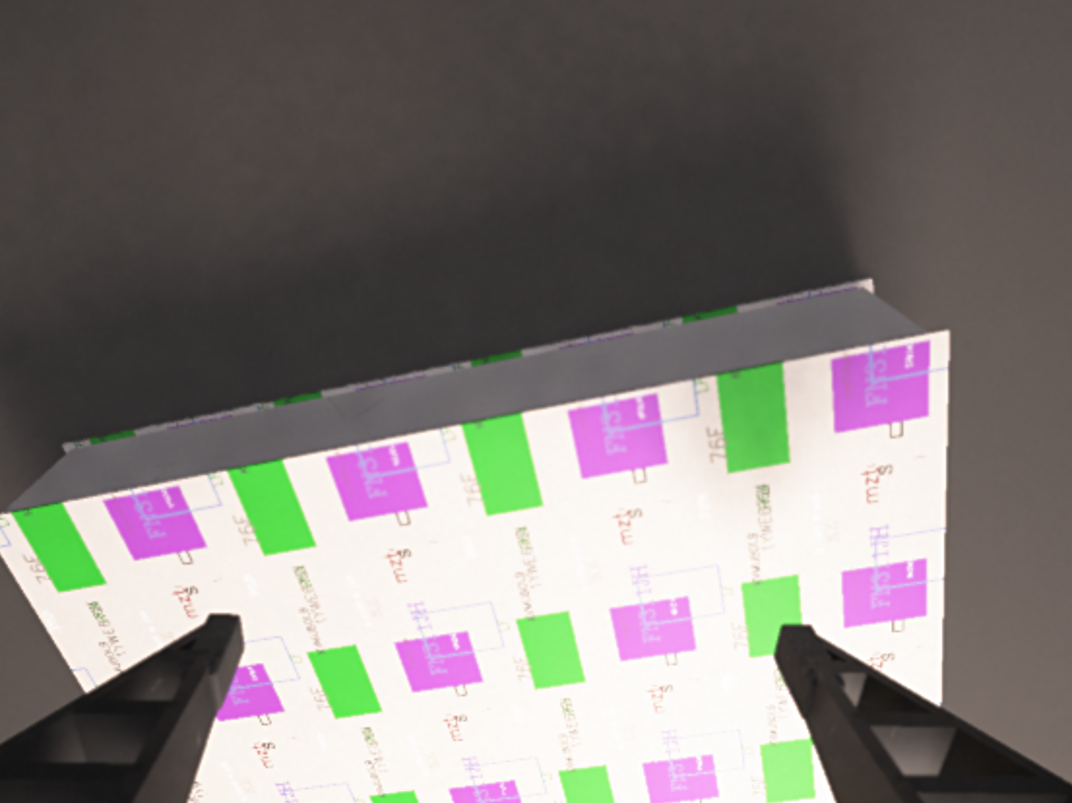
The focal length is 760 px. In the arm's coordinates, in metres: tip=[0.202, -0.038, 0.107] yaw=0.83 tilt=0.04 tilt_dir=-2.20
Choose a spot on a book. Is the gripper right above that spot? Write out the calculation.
Book: at (524, 575)
Going straight down, the gripper lands at: (512, 566)
Error right in the image ≈ 0.003 m
Error up in the image ≈ -0.002 m
Image right, in the arm's axes = (cos(yaw), sin(yaw)) = (cos(0.83), sin(0.83)) = (0.675, 0.738)
Image up, in the arm's axes = (-sin(yaw), cos(yaw)) = (-0.738, 0.675)
Move = error right × image right + error up × image up = 0.003 × (0.675, 0.738) + (-0.002) × (-0.738, 0.675) = (0.004, 0.001) m
Goal = tip + move = (0.202, -0.038) + (0.004, 0.001) = (0.206, -0.037) m
Length of the move = √(0.004² + 0.001²) = 0.004 m
Lined up (within 0.02 m)? 0.004 < 0.02, so yes
